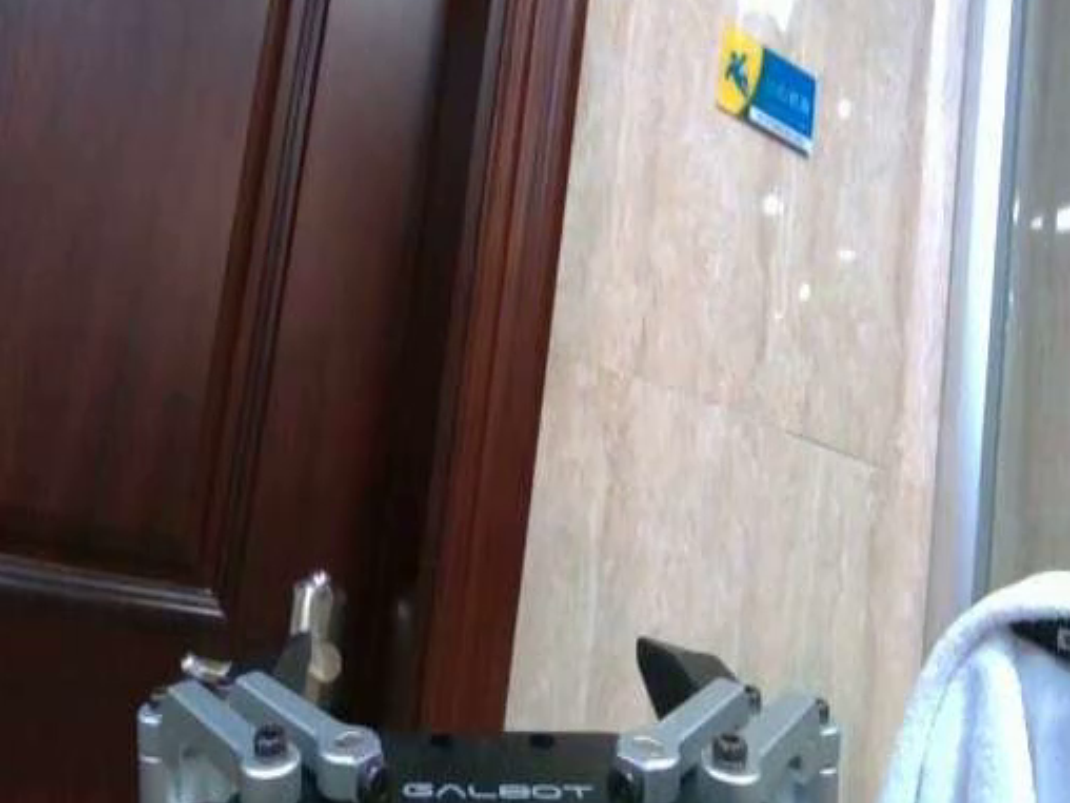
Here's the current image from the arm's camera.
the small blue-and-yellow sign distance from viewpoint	0.648 m
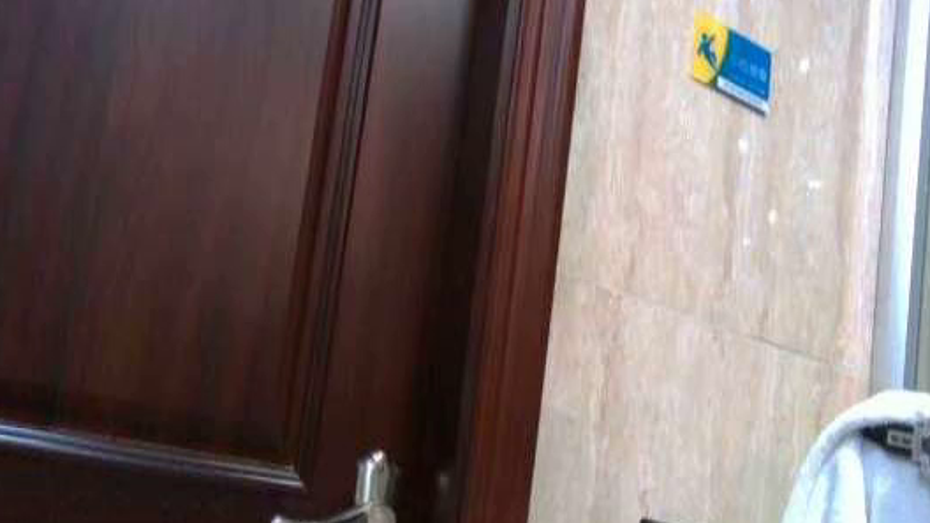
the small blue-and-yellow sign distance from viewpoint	0.680 m
